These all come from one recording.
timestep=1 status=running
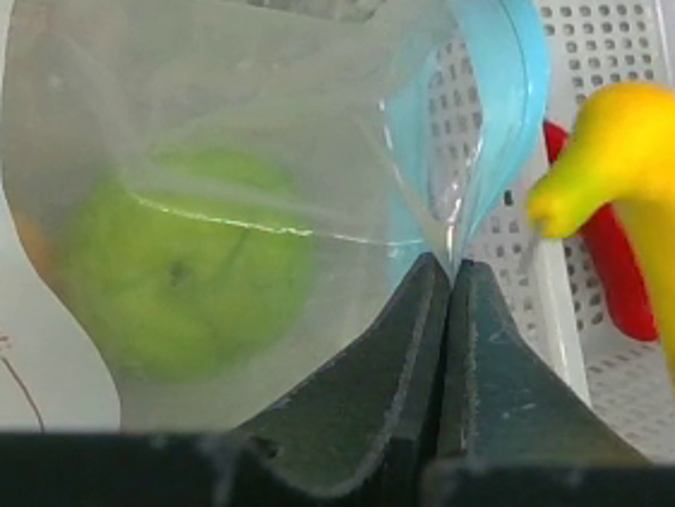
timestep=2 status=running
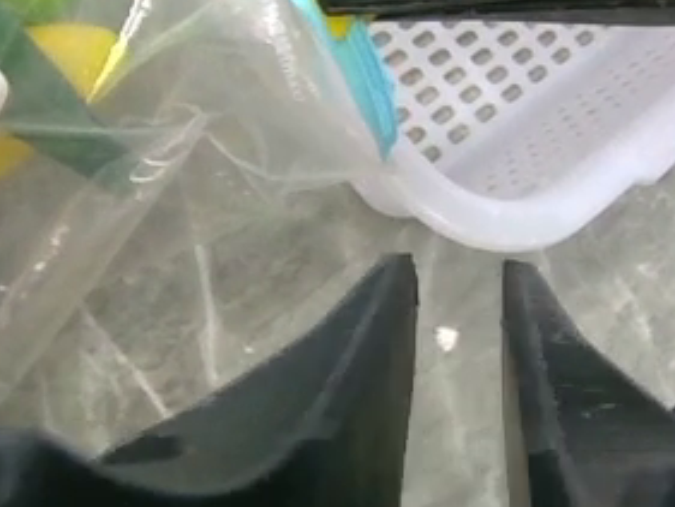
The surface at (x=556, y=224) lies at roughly 24 centimeters from the camera.
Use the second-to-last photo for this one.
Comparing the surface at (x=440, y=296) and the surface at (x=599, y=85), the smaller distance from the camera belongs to the surface at (x=440, y=296).
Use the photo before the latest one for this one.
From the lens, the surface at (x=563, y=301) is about 33 centimeters away.
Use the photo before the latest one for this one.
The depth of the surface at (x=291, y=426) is 8 centimeters.
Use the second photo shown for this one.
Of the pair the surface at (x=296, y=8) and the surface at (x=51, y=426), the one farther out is the surface at (x=51, y=426).
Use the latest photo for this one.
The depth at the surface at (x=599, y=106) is 32 centimeters.
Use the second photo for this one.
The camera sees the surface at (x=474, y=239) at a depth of 24 centimeters.
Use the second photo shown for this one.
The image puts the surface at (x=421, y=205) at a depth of 23 centimeters.
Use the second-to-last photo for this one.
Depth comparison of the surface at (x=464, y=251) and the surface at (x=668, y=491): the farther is the surface at (x=464, y=251).
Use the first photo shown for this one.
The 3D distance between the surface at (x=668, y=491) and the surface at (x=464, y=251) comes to 11 centimeters.
